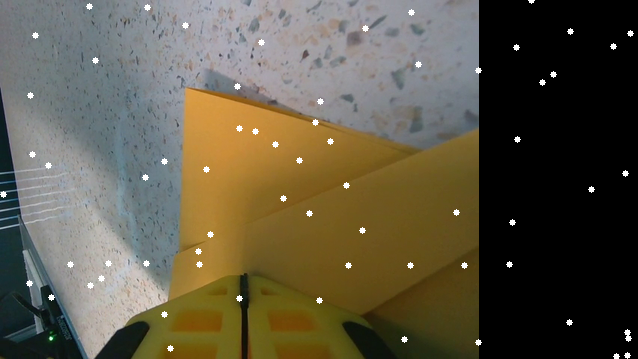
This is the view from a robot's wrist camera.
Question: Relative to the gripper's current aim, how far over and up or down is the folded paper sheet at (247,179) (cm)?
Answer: right 0.0, up 3.6

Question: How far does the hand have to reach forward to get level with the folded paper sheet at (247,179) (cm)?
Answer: 0.7

